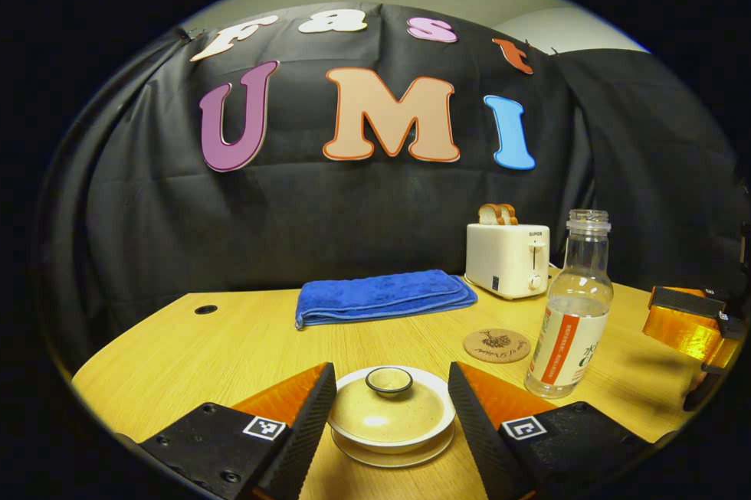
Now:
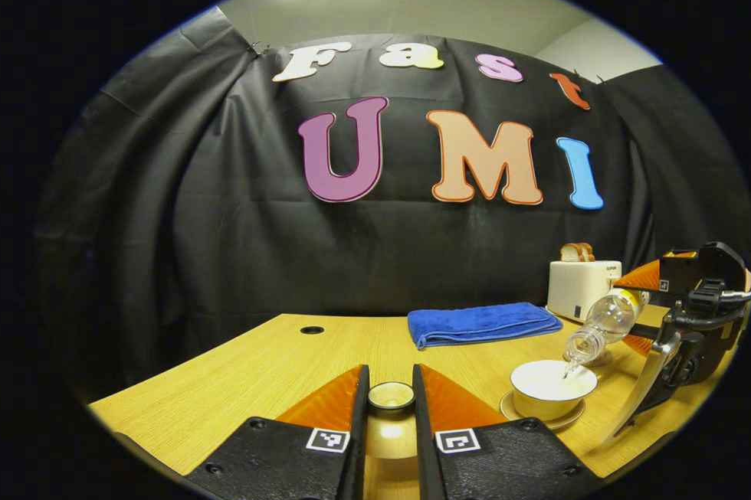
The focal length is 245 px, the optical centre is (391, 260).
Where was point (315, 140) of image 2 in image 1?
[211, 111]
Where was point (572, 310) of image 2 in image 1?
[489, 281]
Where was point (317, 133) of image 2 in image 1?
[214, 104]
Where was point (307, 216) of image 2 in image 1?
[202, 189]
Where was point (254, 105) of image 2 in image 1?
[168, 86]
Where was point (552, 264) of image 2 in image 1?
[470, 227]
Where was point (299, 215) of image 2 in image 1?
[194, 189]
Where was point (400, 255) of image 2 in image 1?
[292, 223]
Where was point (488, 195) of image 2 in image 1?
[391, 152]
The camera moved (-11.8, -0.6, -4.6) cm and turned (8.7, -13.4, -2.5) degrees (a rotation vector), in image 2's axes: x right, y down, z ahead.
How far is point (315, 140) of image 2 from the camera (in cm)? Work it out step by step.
Same point in image 1: (211, 111)
Lens distortion: too large to triangulate
Estimated depth ≈ 56.6 cm
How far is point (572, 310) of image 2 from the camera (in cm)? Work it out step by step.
Same point in image 1: (489, 281)
Lens distortion: too large to triangulate
Estimated depth ≈ 45.5 cm
